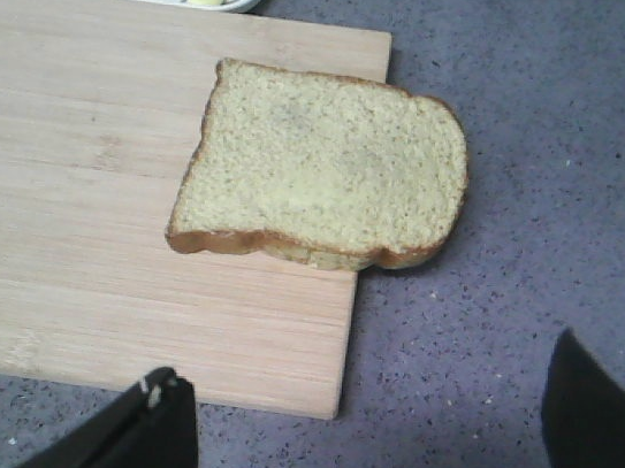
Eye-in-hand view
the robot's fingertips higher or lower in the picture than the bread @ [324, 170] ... Lower
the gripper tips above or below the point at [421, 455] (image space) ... Above
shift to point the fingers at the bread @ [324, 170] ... Left 2.0 cm, up 0.7 cm
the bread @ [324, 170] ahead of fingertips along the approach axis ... 18.6 cm
